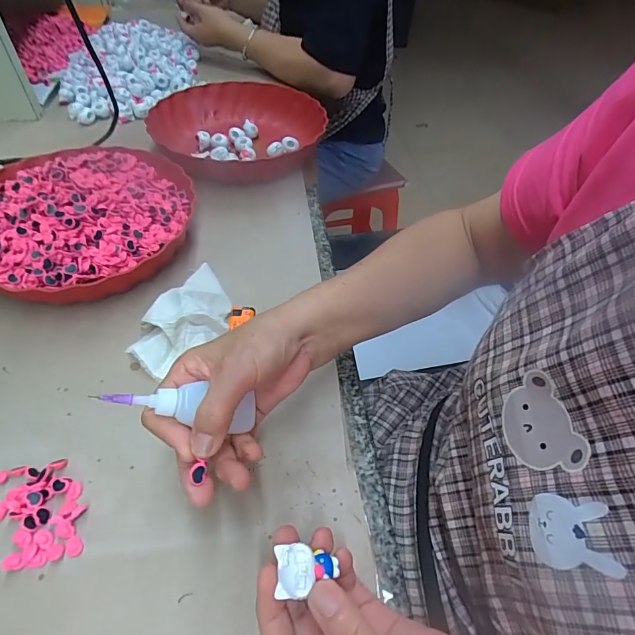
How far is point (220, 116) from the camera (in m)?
0.555
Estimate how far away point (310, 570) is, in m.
0.211
